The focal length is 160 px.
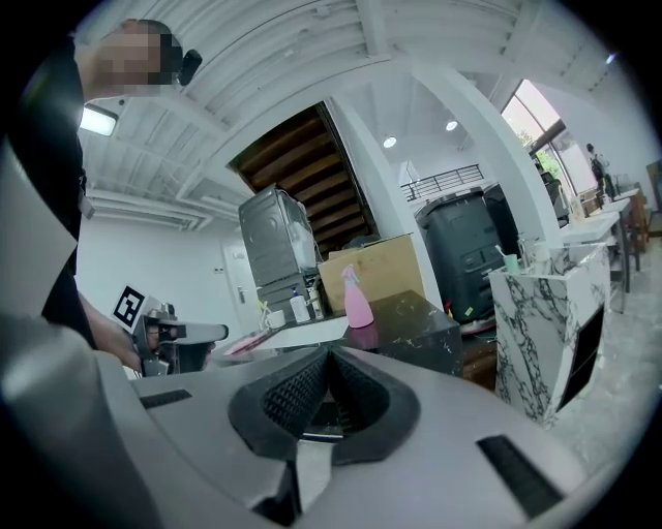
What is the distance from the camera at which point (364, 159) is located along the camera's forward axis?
4.038 ft

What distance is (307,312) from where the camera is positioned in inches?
33.30

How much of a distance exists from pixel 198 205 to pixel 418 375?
2.694 meters

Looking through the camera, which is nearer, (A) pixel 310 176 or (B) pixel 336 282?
(B) pixel 336 282

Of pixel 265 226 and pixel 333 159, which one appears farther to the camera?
pixel 333 159

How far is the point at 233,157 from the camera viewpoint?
1382 millimetres

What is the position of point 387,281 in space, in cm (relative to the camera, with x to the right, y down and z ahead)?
(29.0, 7.3, 77.4)

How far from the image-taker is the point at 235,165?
1.591 m

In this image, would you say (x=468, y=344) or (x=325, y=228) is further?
(x=325, y=228)

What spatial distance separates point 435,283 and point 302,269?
0.957 meters

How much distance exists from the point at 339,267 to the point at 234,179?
77.08 inches

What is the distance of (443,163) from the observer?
3.531m

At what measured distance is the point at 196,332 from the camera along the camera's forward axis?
0.571 feet

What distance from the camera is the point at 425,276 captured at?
0.883 metres

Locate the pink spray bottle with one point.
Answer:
[355, 301]

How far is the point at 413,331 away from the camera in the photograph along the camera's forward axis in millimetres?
321

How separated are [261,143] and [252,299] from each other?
8.643ft

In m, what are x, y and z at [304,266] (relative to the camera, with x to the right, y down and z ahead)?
(-0.213, -0.010, 1.250)
